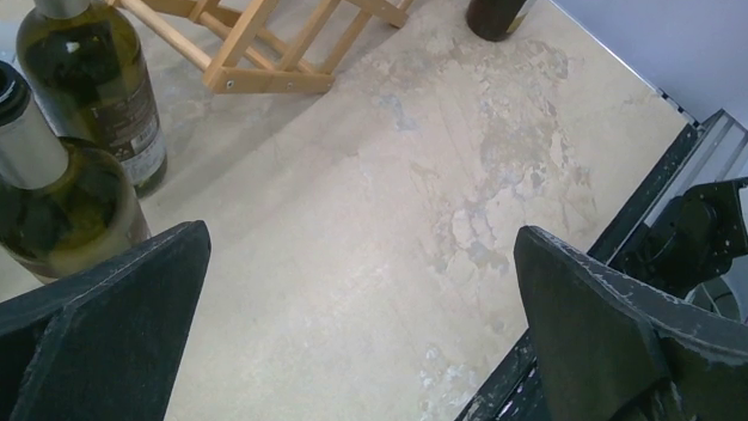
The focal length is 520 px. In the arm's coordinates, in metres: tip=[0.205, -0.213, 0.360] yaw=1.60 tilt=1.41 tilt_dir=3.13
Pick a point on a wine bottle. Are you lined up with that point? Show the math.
Wine bottle: pixel (61, 209)
Going straight down, the gripper lands at: (280, 393)
Error right in the image ≈ -0.134 m
Error up in the image ≈ 0.059 m
Image right, in the arm's axes = (cos(yaw), sin(yaw)) = (cos(1.60), sin(1.60)) = (-0.029, 1.000)
Image up, in the arm's axes = (-sin(yaw), cos(yaw)) = (-1.000, -0.029)
Move = error right × image right + error up × image up = -0.134 × (-0.029, 1.000) + 0.059 × (-1.000, -0.029) = (-0.055, -0.136) m
Goal = tip + move = (0.205, -0.213) + (-0.055, -0.136) = (0.150, -0.349) m
Length of the move = √((-0.055)² + (-0.136)²) = 0.147 m
Lined up (within 0.02 m)? 0.147 ≥ 0.02, so no
